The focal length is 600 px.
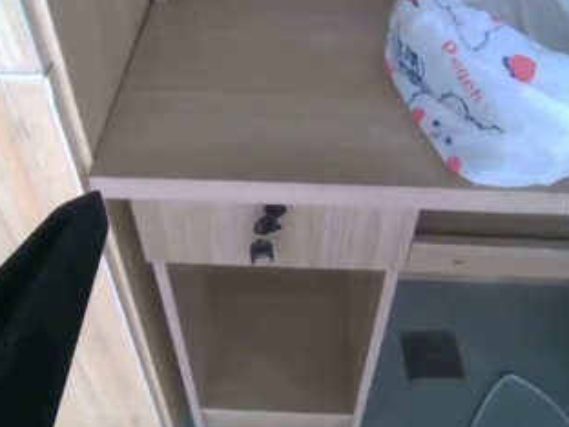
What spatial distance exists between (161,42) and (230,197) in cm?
23.2

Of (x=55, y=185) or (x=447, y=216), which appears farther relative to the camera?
(x=447, y=216)

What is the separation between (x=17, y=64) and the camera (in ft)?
1.460

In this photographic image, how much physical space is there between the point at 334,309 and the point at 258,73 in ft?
1.756

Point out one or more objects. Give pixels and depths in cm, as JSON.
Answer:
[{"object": "shopping bag", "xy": [500, 50], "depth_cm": 50.0}]

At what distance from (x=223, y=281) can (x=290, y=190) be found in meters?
0.576

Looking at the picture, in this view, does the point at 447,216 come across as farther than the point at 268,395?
No

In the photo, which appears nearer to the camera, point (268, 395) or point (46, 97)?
point (46, 97)

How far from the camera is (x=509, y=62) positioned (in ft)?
1.633

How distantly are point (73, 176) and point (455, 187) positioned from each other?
1.098 ft

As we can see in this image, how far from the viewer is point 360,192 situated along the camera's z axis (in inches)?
20.82

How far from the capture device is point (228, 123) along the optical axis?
579mm

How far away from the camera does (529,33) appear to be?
0.619 meters

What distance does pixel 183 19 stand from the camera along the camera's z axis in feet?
2.272

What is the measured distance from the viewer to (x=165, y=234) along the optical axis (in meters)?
0.591

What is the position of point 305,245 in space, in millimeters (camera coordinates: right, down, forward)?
(21, 34, 601)

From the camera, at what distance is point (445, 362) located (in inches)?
42.61

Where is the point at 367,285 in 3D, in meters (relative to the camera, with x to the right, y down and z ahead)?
(0.109, 0.096, 0.783)
